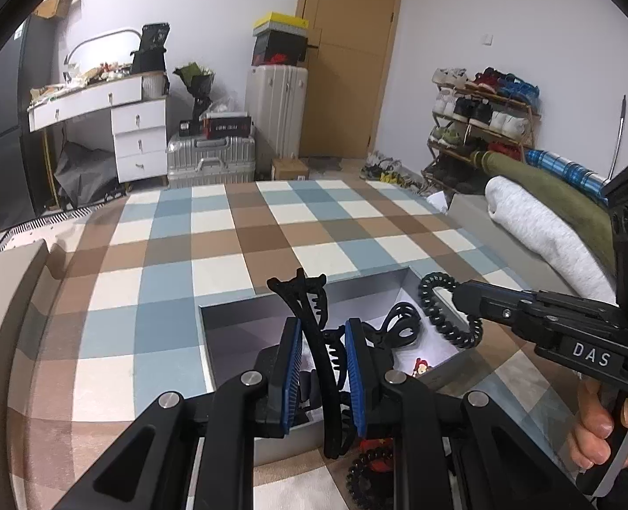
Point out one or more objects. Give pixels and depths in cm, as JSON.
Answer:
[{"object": "grey box", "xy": [230, 324], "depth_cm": 18.1}]

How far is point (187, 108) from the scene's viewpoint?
1.552m

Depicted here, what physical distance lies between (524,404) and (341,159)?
2334 mm

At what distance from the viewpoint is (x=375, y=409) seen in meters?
0.068

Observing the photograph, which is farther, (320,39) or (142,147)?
(320,39)

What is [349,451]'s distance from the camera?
5.99 inches

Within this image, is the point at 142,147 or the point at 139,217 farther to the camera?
the point at 142,147

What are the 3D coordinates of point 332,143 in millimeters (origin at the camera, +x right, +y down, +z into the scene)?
(158, -965, 2220)

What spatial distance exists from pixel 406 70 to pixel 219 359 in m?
2.413

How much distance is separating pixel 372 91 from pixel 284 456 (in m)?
2.531

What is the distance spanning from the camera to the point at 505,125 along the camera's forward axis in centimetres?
100.0

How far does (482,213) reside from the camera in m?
0.435

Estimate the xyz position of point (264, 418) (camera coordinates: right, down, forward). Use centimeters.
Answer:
(-1.4, 4.6, 6.6)

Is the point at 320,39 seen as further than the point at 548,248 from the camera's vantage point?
Yes

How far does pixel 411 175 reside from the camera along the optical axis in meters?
1.908

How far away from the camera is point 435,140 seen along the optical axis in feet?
4.750

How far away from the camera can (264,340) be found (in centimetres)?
20.4

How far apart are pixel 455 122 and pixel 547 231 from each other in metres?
1.512
